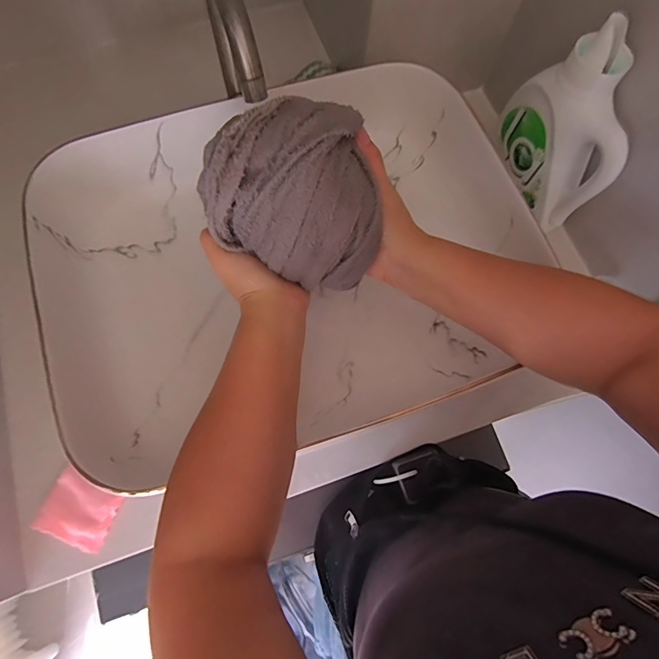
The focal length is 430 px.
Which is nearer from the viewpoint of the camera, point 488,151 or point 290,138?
point 290,138

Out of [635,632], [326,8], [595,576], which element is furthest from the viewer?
[326,8]

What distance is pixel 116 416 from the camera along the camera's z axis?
42.4 cm

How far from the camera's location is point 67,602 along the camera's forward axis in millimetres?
1280

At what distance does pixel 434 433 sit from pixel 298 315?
0.382m

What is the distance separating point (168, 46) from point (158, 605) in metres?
0.763

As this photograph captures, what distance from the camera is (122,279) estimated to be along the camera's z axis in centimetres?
49.7

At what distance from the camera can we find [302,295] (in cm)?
38.6

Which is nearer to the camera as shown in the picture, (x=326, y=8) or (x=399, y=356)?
(x=399, y=356)

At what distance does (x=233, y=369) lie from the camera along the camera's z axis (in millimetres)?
345

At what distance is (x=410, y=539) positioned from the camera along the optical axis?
1.378ft

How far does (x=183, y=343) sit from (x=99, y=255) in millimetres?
144

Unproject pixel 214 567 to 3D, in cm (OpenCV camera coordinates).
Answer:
(-7.4, 15.2, 27.4)

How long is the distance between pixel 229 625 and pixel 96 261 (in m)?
0.415

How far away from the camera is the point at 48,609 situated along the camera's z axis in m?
1.255

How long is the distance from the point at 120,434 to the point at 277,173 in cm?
29.4

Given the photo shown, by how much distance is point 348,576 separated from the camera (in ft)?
1.427

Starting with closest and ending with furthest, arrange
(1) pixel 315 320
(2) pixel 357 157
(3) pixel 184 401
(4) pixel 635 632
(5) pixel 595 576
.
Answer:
(4) pixel 635 632
(5) pixel 595 576
(2) pixel 357 157
(3) pixel 184 401
(1) pixel 315 320

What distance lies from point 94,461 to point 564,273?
1.463 ft

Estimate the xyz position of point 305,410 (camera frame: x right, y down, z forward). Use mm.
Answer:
(-26, 88, 465)

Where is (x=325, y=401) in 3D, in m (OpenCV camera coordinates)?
(-0.005, 0.079, 0.476)

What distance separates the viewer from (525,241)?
1.549ft

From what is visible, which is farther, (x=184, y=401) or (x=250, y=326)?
(x=184, y=401)
